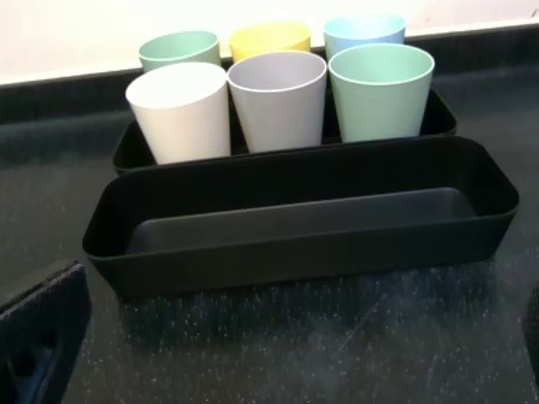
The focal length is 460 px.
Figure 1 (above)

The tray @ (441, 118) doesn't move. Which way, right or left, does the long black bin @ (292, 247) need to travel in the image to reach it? Right.
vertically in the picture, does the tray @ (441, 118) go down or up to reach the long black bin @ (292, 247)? Down.
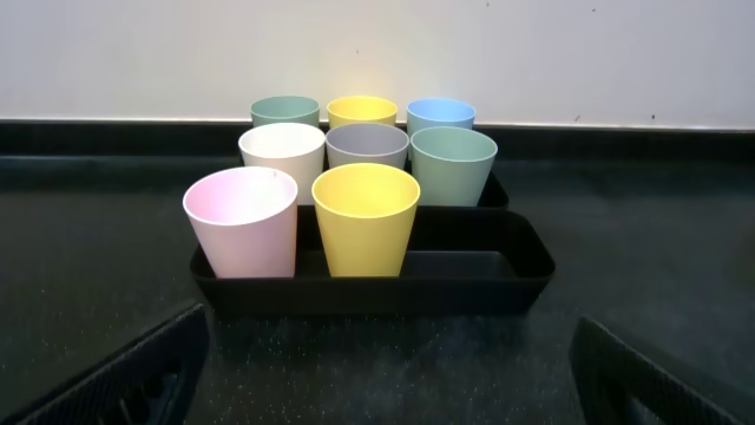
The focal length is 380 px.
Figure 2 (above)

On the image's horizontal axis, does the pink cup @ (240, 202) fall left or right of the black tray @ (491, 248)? Left.
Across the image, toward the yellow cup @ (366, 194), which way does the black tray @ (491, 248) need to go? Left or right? Left.
